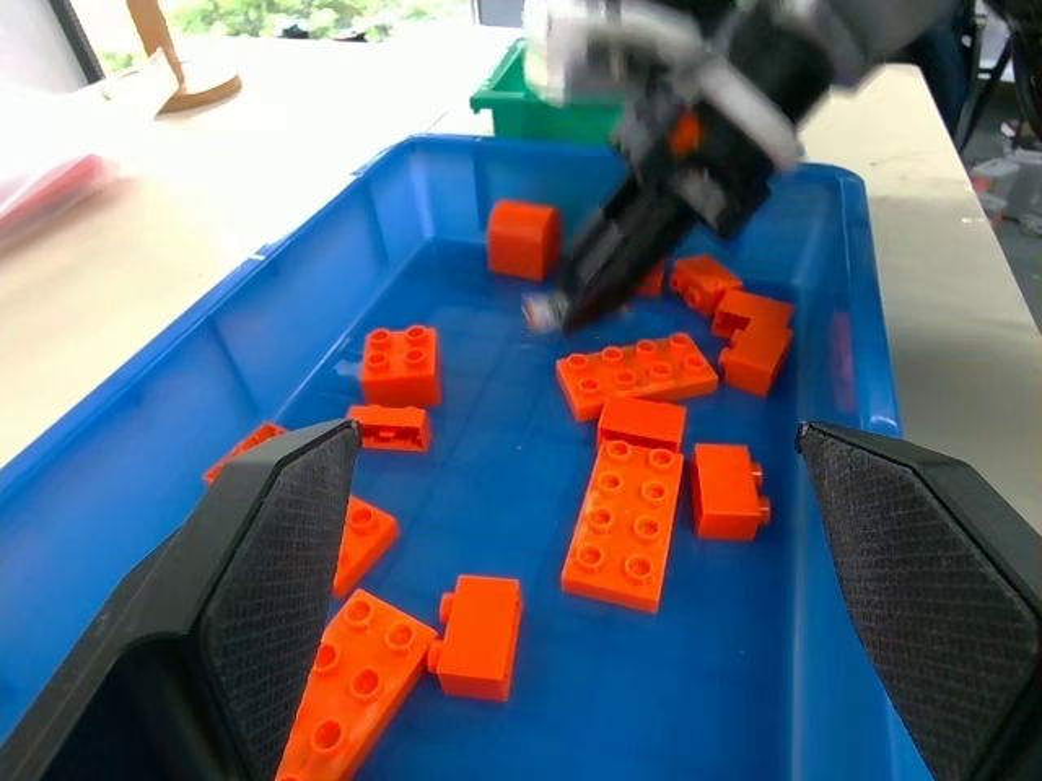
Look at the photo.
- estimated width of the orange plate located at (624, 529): 3.0 centimetres
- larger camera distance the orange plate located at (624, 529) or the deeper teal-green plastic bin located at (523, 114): the deeper teal-green plastic bin
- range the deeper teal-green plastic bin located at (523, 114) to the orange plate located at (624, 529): 24.0 centimetres
